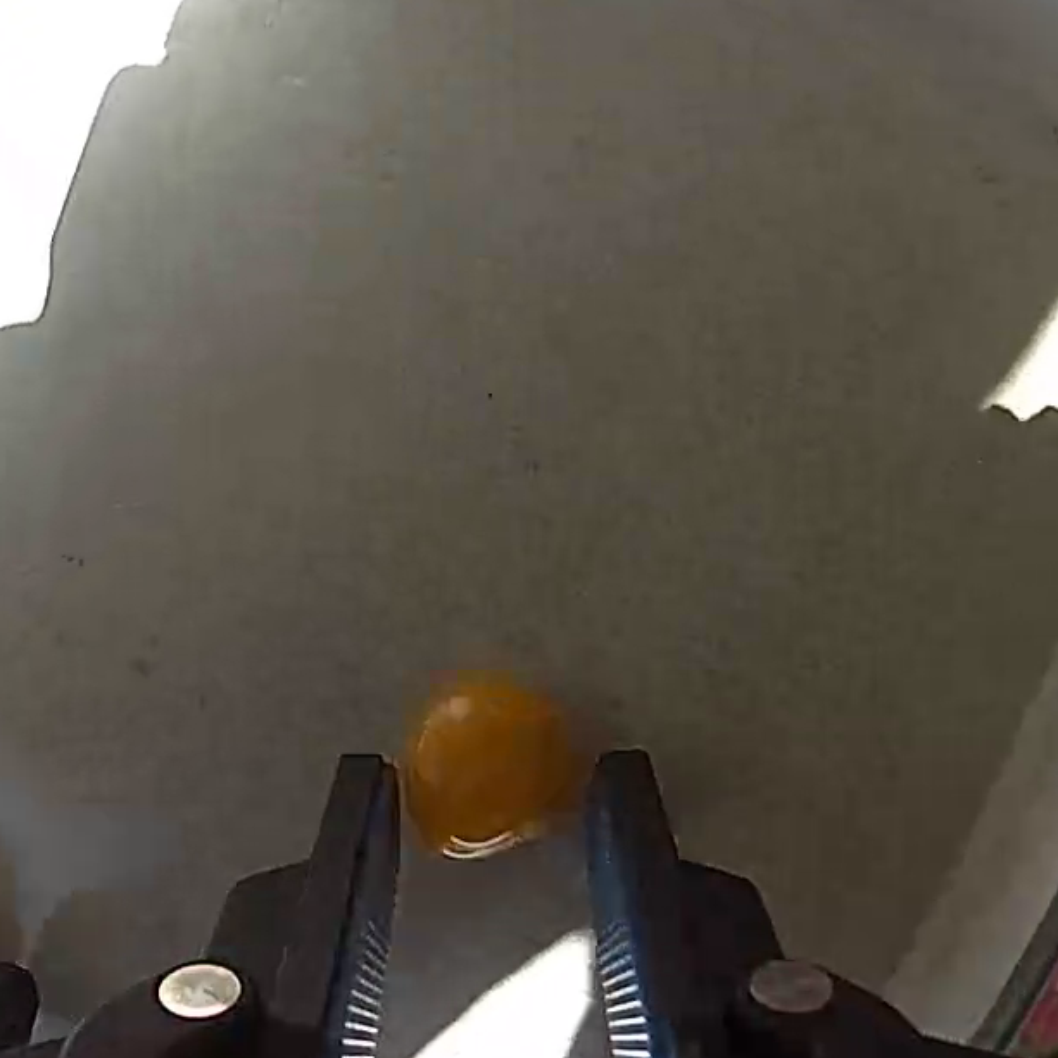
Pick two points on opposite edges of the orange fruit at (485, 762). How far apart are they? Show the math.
Physical size ~ 2.0 cm
Opposite edges: (460, 678), (509, 842)
Apparent size = sqrt((509 - 460)**2 + (842 - 678)**2) = 171 px
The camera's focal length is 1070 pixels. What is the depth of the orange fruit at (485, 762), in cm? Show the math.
Depth = focal length * physical size / apparent size = 1070 * 2.0 / 171 = 12.5 cm
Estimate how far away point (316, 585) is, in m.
0.134
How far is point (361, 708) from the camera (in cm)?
13.3
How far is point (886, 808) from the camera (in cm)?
11.9
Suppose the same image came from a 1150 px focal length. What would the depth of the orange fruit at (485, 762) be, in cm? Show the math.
Depth = focal length * physical size / apparent size = 1150 * 2.0 / 171 = 13.5 cm
